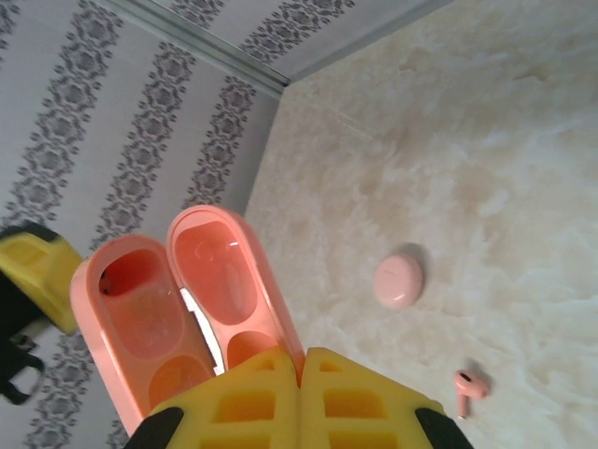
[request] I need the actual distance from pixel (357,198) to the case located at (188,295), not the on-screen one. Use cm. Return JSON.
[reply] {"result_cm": 35.6}
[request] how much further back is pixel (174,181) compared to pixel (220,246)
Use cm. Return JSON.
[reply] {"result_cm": 62.7}
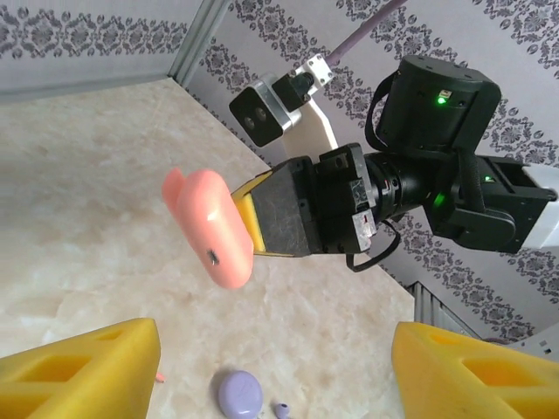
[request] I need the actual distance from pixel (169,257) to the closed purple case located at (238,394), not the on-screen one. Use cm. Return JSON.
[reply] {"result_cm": 18.0}
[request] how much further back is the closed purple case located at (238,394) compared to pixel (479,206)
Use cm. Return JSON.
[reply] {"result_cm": 9.7}
